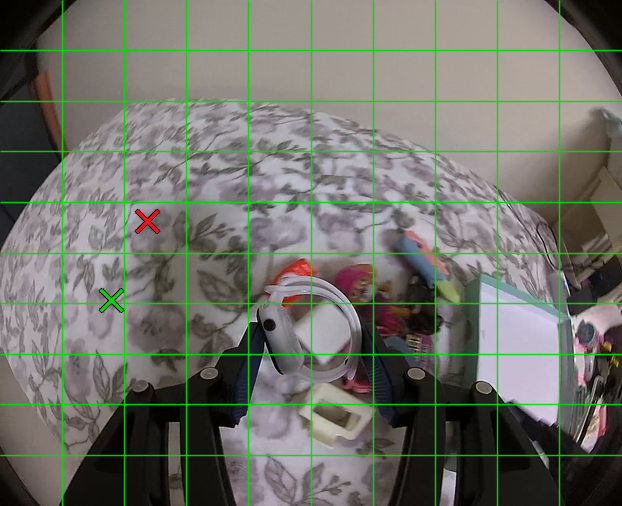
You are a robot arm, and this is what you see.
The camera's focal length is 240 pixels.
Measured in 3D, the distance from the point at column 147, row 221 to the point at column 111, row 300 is 110 mm.
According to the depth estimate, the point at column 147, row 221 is 250 mm from the camera.
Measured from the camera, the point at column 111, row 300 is 196 mm away.
